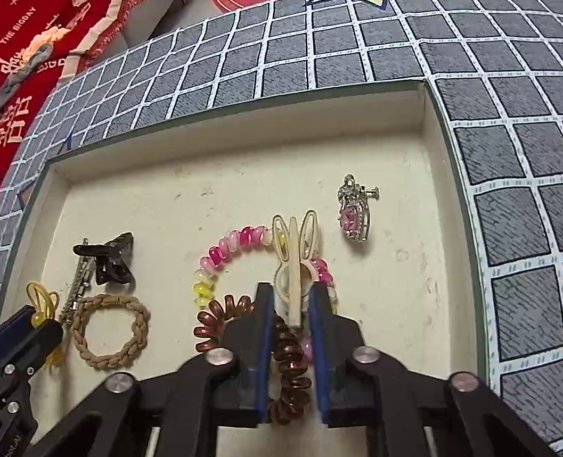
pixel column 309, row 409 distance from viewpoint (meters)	0.122
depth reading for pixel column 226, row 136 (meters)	0.183
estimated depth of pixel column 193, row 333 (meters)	0.139
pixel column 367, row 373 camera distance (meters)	0.068
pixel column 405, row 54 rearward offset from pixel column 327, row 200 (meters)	0.033
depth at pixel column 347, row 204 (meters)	0.148
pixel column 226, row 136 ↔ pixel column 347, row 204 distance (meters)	0.083
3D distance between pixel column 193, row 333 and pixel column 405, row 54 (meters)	0.218
